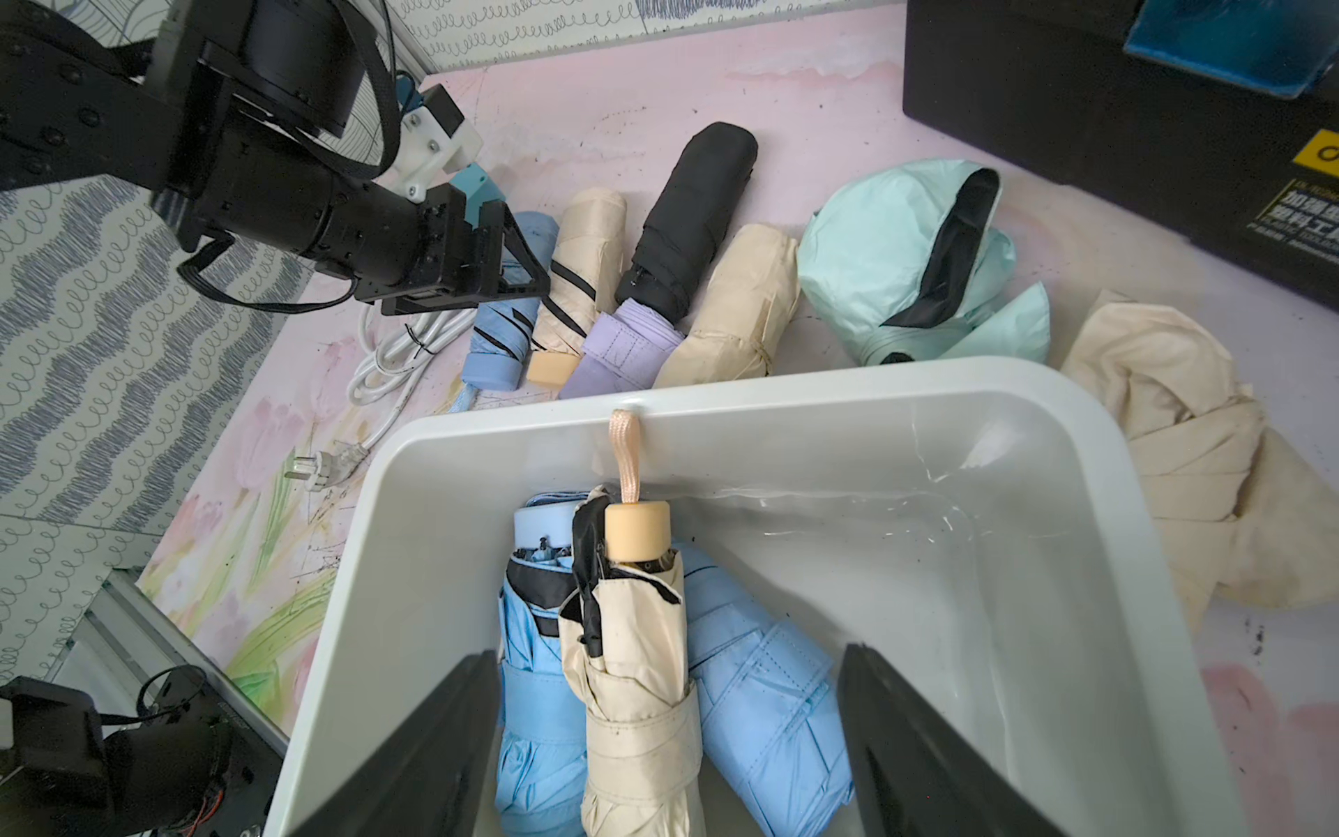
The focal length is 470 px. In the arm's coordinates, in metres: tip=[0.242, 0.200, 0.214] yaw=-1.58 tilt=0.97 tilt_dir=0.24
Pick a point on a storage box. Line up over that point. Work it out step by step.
Storage box: pixel (798, 388)
Spot straight below the gripper: (774, 668)
Offset right in the picture ≈ 0.031 m
Offset up in the picture ≈ 0.083 m
Picture right, in the arm's axes = (cos(yaw), sin(yaw)) = (cos(-1.58), sin(-1.58)) = (-0.009, -1.000)
Picture up, in the arm's axes = (-sin(yaw), cos(yaw)) = (1.000, -0.009)
Move = offset right * picture right + offset up * picture up = 0.031 * (-0.009, -1.000) + 0.083 * (1.000, -0.009) = (0.083, -0.032) m
Goal = tip + move = (0.242, 0.200) + (0.083, -0.032) = (0.325, 0.168) m
Distance to move = sqrt(0.083^2 + (-0.032)^2) = 0.089 m
Lined up before moving (within 0.02 m)? 0.089 >= 0.02, so no
